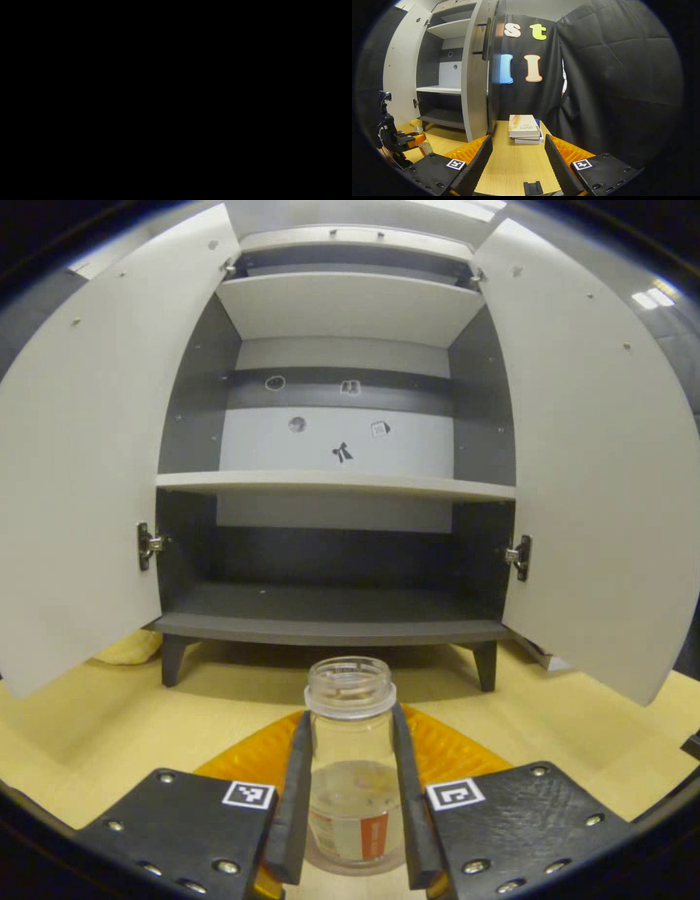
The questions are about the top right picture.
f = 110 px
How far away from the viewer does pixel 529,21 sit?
94.9 cm.
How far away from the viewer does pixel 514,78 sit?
92.0 cm.
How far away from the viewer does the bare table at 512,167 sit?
37.4 cm.
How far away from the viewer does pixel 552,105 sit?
104.0 cm.
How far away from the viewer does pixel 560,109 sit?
106.1 cm.
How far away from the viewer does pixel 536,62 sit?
97.7 cm.
